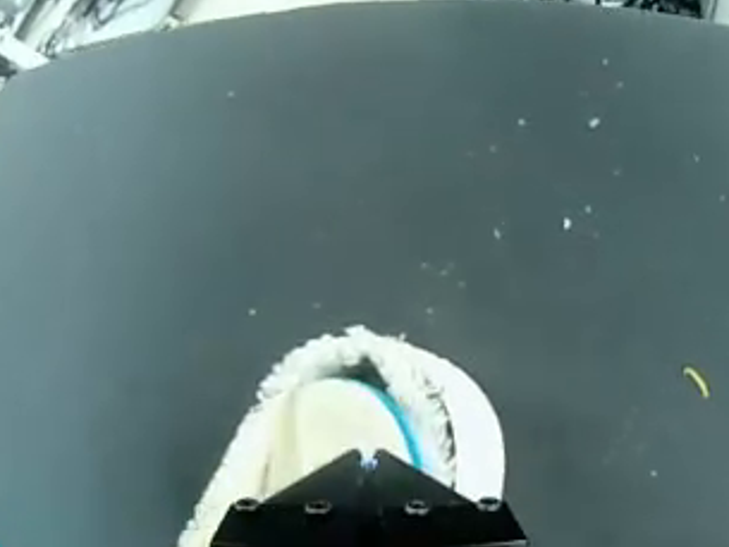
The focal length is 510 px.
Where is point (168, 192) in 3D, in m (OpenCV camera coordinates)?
(-0.103, -0.043, 0.250)

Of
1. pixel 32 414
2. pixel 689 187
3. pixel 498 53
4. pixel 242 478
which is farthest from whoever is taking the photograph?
pixel 32 414

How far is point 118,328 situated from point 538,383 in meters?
0.205

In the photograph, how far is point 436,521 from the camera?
8.1cm

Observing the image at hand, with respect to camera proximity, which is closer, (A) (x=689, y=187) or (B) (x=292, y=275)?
(A) (x=689, y=187)

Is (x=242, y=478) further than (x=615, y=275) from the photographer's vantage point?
No

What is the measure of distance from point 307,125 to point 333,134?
0.053ft

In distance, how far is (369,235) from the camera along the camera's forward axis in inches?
7.81

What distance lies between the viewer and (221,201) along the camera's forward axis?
0.764 ft

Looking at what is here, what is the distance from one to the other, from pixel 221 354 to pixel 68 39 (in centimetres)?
216.4

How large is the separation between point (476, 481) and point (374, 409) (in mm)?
37

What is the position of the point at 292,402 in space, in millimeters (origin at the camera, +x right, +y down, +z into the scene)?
(-20, 35, 135)

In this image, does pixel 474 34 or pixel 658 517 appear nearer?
pixel 658 517

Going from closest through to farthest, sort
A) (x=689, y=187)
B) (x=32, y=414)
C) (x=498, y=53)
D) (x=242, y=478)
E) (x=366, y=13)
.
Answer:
(x=242, y=478) → (x=689, y=187) → (x=498, y=53) → (x=366, y=13) → (x=32, y=414)

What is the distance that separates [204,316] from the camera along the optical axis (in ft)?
0.723

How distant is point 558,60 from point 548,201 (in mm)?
64

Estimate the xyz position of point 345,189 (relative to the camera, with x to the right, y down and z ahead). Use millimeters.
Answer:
(-8, -35, 208)

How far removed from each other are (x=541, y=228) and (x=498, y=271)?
0.87 inches

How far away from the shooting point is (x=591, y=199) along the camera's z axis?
16.8cm

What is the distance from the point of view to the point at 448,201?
18.9cm

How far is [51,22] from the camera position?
1.952m

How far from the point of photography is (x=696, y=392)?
0.139 metres

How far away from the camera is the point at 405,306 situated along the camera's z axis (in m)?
0.186
